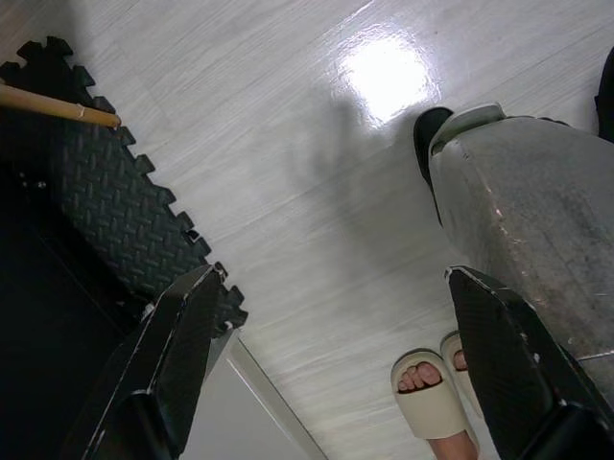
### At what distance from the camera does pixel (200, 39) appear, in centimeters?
57.9 cm

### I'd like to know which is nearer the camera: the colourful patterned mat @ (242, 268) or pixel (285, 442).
not found

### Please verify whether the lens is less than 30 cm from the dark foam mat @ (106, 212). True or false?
false

